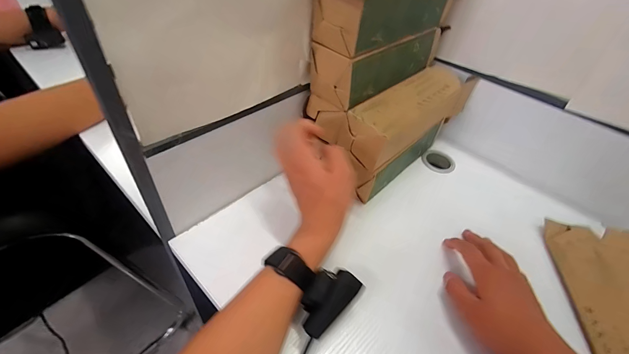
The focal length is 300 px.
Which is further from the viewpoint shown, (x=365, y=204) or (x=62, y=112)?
(x=62, y=112)

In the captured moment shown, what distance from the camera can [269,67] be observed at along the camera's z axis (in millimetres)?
348

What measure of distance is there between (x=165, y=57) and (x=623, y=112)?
565mm

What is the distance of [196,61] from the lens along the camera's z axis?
0.286 metres

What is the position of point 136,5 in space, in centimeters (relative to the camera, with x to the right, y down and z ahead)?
(-13.3, -12.7, 22.3)

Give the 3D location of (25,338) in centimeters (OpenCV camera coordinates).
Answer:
(-91.4, 51.1, 95.0)

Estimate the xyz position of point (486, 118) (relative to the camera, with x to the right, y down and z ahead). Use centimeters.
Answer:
(34.3, -11.7, 59.8)

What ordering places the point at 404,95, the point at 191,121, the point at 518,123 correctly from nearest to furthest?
1. the point at 191,121
2. the point at 404,95
3. the point at 518,123

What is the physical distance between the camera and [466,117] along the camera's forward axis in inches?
24.57

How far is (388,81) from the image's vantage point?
42.6cm

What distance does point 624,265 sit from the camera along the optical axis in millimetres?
370

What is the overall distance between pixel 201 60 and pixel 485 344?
0.393 meters

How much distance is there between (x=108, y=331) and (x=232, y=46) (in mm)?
1336

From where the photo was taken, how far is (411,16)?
15.05 inches

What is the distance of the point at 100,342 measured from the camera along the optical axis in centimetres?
114.3

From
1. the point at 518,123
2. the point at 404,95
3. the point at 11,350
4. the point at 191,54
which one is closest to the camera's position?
the point at 191,54

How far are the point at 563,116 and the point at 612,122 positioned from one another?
8.8 centimetres

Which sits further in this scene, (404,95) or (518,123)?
(518,123)

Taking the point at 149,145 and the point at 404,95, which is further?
the point at 404,95

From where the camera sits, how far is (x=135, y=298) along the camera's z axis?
1.216 m

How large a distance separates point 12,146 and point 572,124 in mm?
878

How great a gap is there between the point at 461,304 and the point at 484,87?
1.465 ft

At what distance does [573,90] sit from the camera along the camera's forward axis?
43.7 centimetres
